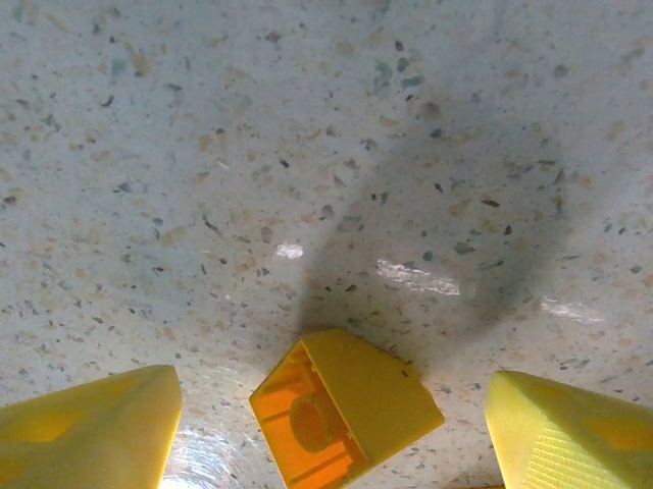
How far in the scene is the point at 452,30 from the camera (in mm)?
63

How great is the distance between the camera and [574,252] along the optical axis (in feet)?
0.269

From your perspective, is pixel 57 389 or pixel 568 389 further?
pixel 57 389

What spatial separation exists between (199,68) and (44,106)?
0.035 meters

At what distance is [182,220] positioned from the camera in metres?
0.090

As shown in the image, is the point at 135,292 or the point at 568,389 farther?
the point at 135,292

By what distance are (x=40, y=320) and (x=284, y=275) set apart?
78 mm

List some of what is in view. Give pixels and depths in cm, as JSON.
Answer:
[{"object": "speckled table", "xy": [305, 153], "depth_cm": 7.8}]

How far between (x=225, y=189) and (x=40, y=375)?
10.3 centimetres

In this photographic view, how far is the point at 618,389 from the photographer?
0.102 meters

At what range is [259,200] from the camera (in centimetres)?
8.4

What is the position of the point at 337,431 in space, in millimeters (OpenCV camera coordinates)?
(3, 44, 92)

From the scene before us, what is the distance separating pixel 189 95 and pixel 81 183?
0.035 metres

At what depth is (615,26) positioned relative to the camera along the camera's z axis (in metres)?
0.060

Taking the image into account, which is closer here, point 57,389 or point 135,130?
point 135,130

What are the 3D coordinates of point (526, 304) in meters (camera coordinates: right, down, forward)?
(0.046, 0.014, 0.091)

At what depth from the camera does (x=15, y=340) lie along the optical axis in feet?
0.400

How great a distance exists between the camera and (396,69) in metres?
0.067
